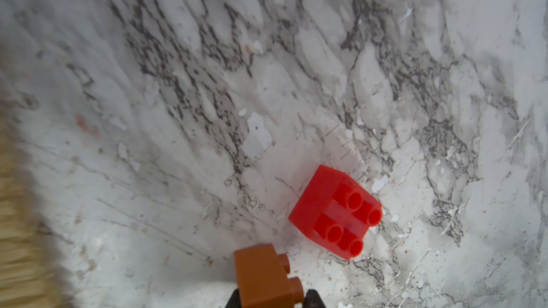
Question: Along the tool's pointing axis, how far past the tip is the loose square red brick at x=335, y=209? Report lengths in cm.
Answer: 1.2 cm

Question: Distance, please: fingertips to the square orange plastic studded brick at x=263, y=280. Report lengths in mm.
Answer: 20 mm

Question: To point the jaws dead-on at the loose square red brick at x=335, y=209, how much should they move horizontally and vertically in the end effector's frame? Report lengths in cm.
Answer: right by 2.7 cm and up by 3.7 cm

